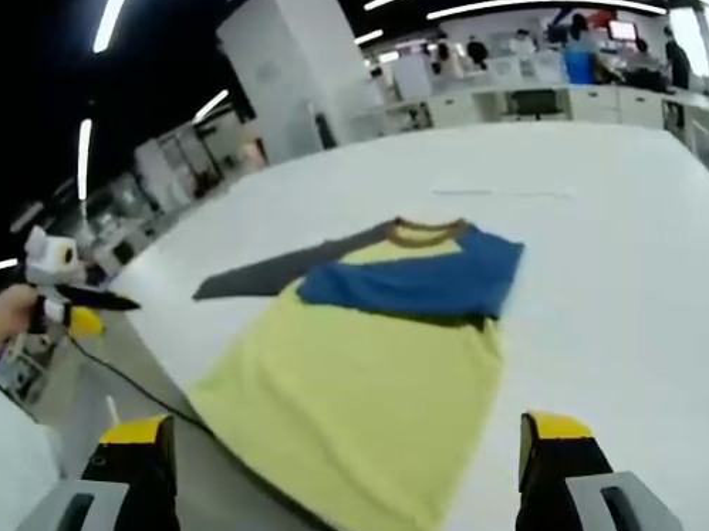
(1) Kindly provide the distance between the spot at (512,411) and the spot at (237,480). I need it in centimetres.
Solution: Approximately 29.0 cm.
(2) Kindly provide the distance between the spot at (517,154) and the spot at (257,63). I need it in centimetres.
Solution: Approximately 317.9 cm.
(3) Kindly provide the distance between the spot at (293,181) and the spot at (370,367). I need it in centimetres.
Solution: Approximately 101.1 cm.
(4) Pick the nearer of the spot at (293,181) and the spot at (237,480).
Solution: The spot at (237,480).
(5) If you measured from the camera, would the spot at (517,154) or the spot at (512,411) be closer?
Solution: The spot at (512,411).
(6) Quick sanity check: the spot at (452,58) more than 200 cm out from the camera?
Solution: Yes.
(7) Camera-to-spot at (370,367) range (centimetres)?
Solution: Approximately 30.9 cm.
